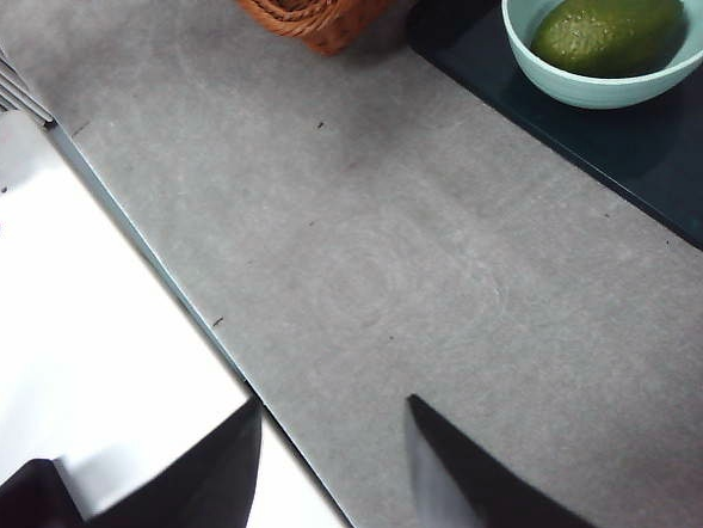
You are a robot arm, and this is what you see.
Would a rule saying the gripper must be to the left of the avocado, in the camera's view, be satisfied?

yes

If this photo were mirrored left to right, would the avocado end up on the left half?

yes

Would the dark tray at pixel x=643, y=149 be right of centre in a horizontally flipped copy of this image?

no

